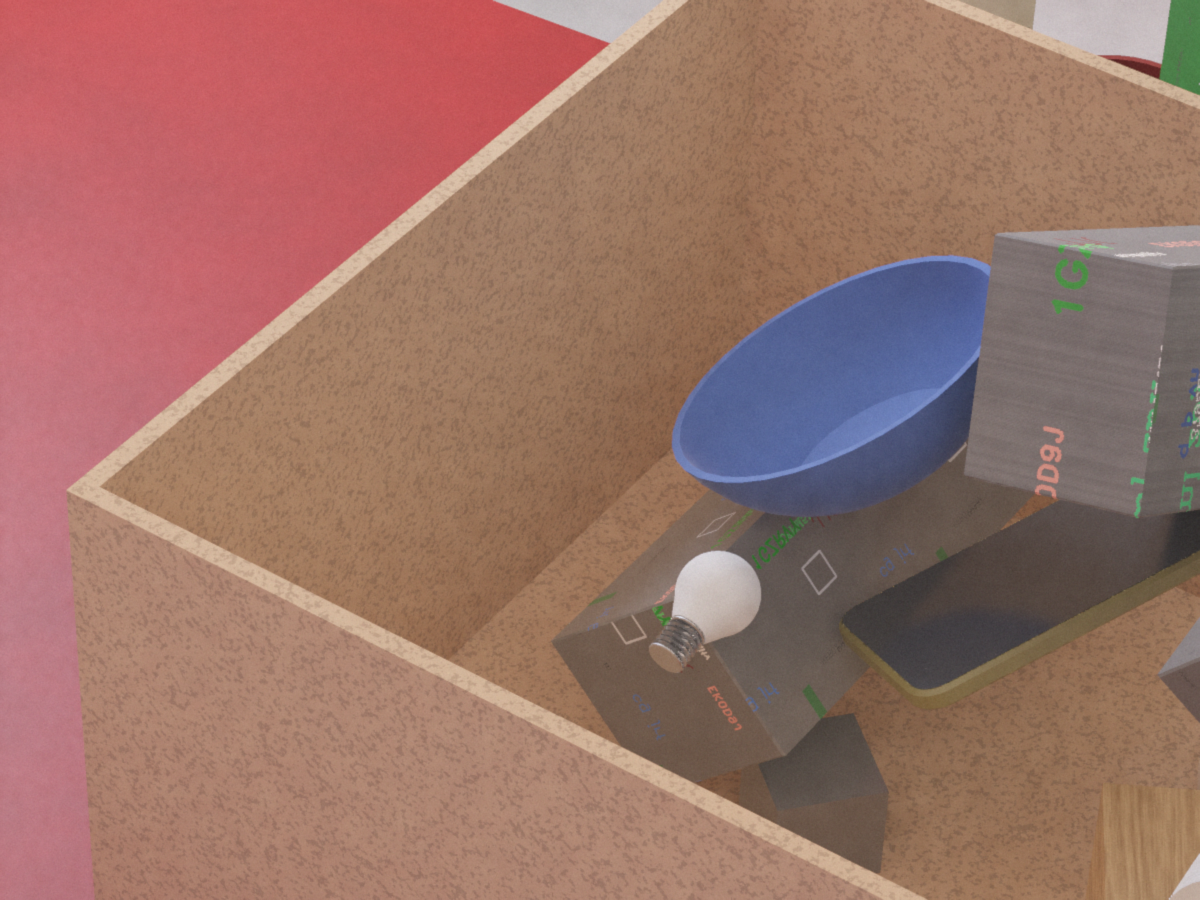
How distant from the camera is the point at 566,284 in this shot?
1.531 meters

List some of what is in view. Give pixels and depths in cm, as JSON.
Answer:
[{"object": "box", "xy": [1092, 369], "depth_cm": 133.3}, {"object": "bowl", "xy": [842, 392], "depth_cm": 149.2}]

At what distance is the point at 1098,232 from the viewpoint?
54.70 inches

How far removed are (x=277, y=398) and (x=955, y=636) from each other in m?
0.243

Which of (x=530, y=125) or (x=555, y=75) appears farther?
(x=555, y=75)

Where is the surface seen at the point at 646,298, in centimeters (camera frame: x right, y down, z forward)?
(1.8, -5.7, 159.4)

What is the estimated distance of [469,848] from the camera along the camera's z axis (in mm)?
1287

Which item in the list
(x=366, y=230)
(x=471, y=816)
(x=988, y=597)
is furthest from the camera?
(x=366, y=230)

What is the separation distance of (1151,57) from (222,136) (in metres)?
1.310

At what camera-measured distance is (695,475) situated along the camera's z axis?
142.6 cm

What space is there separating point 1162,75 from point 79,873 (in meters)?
0.489

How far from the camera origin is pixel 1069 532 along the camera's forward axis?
57.34 inches

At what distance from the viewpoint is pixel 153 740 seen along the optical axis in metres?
1.355

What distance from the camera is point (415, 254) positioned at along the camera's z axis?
1425 mm

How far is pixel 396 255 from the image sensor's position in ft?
4.639

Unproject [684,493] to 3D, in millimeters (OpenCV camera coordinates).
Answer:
(33, 17, 1648)

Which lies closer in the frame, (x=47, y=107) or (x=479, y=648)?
(x=479, y=648)

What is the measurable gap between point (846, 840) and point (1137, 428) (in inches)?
8.92
